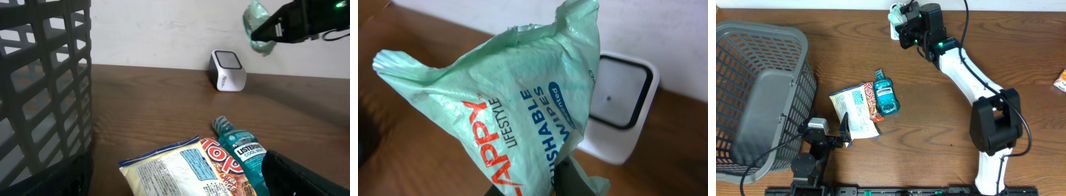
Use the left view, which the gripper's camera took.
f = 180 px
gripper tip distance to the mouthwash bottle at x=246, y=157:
8.4 inches.
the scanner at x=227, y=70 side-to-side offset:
5.4 inches to the right.
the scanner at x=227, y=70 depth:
19.0 inches.
